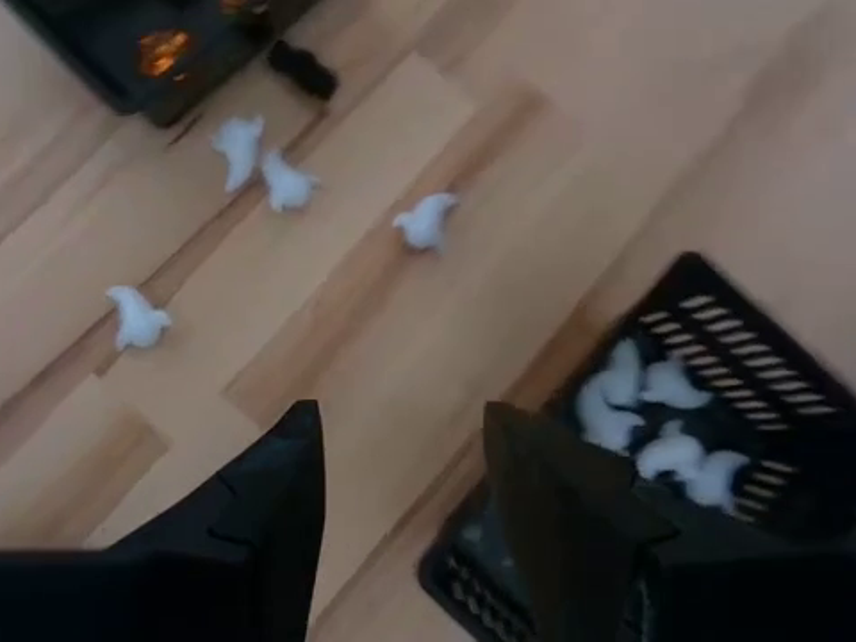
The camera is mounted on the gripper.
Sliding a ruler held flat across the picture from its bottom edge upward, which of the orange rounded decoration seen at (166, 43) or the white ghost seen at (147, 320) does the ruler reach first?
Answer:
the white ghost
Of the two upright gridlines in a rule-of-thirds overlay, which one, left or right, is more distant from the white ghost?
Answer:
right
When packing items in order from the camera's right side to its left side, would the gripper be packed after the orange rounded decoration?
Answer:
no
